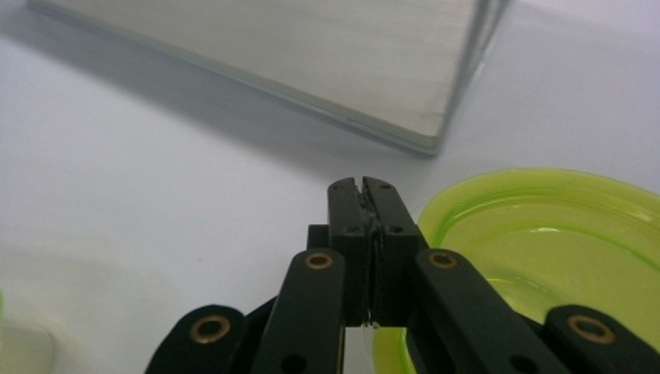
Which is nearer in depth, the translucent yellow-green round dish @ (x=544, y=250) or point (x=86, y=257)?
translucent yellow-green round dish @ (x=544, y=250)

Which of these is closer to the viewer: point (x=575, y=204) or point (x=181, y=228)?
point (x=575, y=204)

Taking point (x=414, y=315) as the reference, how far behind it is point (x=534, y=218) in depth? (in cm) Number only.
8.6

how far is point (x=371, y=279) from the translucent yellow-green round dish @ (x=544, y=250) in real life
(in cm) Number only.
11.1

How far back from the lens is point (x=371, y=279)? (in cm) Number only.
8.1

